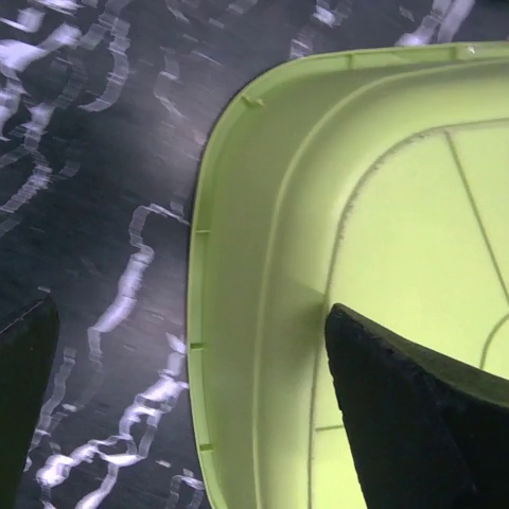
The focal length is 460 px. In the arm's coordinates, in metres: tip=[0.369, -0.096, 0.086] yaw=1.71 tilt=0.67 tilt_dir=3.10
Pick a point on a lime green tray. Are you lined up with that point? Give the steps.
Lime green tray: at (425, 191)
Going straight down, the gripper lands at: (169, 265)
Gap right in the picture ~ 0.072 m
Gap up in the picture ~ 0.040 m
Picture right, in the arm's axes = (cos(yaw), sin(yaw)) = (cos(1.71), sin(1.71)) = (-0.139, 0.990)
Picture up, in the arm's axes = (-sin(yaw), cos(yaw)) = (-0.990, -0.139)
Move = gap right * picture right + gap up * picture up = 0.072 * (-0.139, 0.990) + 0.040 * (-0.990, -0.139) = (-0.050, 0.066) m
New position = tip + move = (0.369, -0.096) + (-0.050, 0.066) = (0.319, -0.030) m
Length of the move = sqrt((-0.050)**2 + 0.066**2) = 0.083 m
Lined up (within 0.02 m)? 0.083 >= 0.02, so no
